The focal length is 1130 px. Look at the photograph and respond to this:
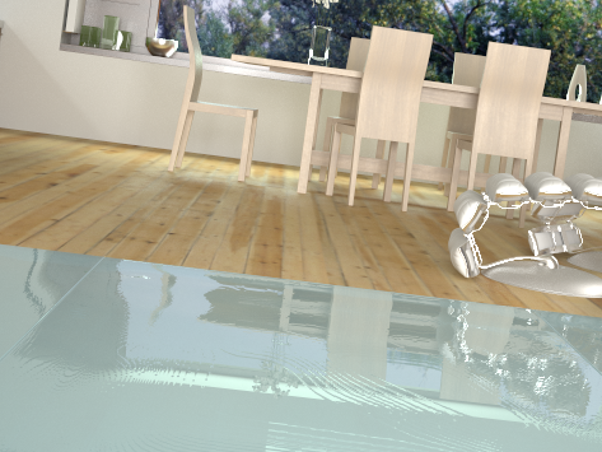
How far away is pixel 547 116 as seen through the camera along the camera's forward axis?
657 centimetres

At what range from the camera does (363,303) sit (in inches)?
139

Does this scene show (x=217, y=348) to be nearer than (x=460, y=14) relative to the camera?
Yes

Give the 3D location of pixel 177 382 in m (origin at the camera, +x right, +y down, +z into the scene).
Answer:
(-0.26, 0.32, 2.41)

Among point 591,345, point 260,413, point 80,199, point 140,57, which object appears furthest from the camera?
point 140,57

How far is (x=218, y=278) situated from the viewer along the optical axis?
364 centimetres

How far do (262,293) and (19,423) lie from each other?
150 cm

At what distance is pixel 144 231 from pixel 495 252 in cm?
166

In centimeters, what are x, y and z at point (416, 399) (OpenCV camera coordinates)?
(26, 38, 251)

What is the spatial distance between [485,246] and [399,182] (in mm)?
3120

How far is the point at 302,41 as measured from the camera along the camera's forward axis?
9.00 m

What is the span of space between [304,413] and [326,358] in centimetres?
48

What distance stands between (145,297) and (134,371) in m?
0.77

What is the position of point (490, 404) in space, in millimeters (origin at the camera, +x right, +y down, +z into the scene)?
(425, 397, 2543)

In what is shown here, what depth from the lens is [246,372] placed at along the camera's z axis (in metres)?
2.56

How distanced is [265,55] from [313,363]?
654cm

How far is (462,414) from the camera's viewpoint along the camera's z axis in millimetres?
2435

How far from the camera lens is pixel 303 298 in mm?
3487

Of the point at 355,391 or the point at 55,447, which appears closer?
the point at 55,447

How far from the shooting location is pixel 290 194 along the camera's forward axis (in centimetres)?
654

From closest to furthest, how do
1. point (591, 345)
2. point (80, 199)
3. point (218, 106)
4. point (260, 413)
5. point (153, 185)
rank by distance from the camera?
point (260, 413) → point (591, 345) → point (80, 199) → point (153, 185) → point (218, 106)

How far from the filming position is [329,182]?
22.2 ft

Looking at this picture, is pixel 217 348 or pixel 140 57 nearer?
pixel 217 348
